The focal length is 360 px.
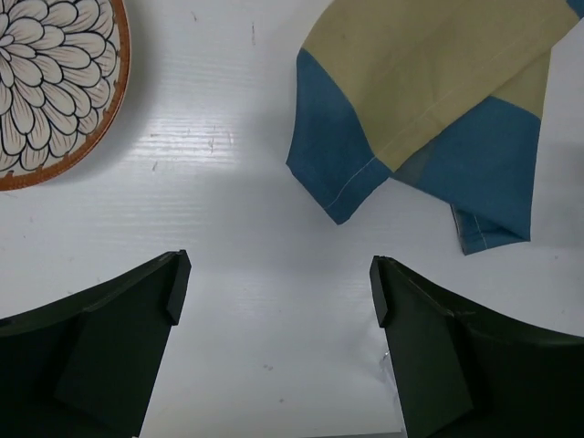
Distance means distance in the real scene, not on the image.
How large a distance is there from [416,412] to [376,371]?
10.96 inches

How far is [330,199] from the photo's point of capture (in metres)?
0.285

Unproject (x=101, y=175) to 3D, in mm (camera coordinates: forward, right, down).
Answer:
(291, -156, -38)

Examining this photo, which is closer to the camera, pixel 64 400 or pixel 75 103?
pixel 64 400

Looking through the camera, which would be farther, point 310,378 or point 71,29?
point 310,378

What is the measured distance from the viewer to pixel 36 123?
0.264 meters

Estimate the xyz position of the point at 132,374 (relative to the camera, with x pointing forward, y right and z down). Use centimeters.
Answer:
(10.7, -4.8, 4.6)

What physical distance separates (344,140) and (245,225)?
110 millimetres

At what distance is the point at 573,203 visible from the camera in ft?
1.120

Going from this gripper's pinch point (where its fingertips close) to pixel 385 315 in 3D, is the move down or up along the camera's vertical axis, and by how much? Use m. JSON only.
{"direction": "down", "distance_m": 0.019}

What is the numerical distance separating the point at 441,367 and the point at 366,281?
0.834ft

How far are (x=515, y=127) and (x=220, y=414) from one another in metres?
0.377

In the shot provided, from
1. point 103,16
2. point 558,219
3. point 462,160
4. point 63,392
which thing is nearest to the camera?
point 63,392

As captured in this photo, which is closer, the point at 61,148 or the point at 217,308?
the point at 61,148

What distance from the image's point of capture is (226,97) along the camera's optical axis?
288mm

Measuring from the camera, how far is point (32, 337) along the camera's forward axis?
6.7cm

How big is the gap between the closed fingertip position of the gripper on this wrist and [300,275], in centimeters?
18.2

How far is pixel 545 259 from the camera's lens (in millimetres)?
354

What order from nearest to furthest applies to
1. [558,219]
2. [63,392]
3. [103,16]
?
[63,392], [103,16], [558,219]

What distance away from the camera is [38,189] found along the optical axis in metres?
0.288

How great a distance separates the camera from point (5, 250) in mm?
295

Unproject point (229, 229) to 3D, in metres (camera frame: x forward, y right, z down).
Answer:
(0.312, -0.054, 0.006)

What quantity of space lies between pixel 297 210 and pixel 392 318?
19.3 cm

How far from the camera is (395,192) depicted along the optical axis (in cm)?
32.0

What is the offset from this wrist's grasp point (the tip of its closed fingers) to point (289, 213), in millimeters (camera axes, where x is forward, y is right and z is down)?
(164, 4, -25)

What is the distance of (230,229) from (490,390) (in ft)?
0.867

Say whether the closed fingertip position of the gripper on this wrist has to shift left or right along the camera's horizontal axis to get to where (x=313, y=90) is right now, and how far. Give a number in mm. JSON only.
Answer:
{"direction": "right", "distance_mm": 22}
